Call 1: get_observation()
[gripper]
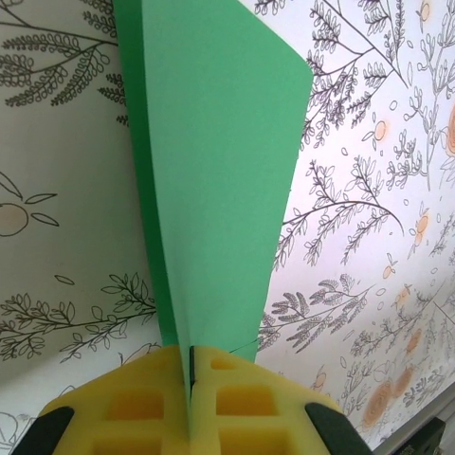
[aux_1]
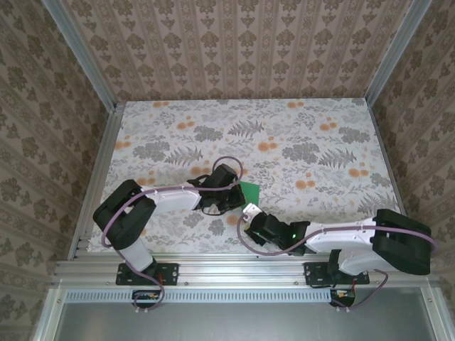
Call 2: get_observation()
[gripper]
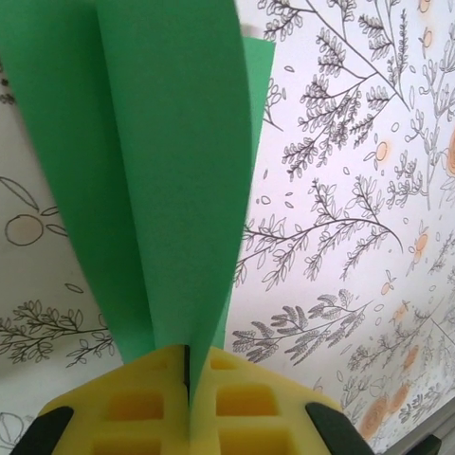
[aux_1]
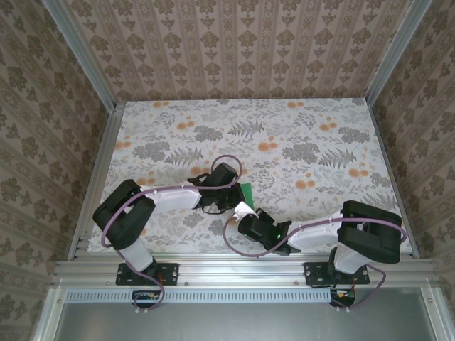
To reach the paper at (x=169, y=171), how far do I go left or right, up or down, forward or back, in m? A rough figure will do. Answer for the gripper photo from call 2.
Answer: left by 0.00 m, up by 0.05 m and forward by 0.00 m
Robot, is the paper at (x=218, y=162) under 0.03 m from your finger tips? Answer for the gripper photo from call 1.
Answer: nope
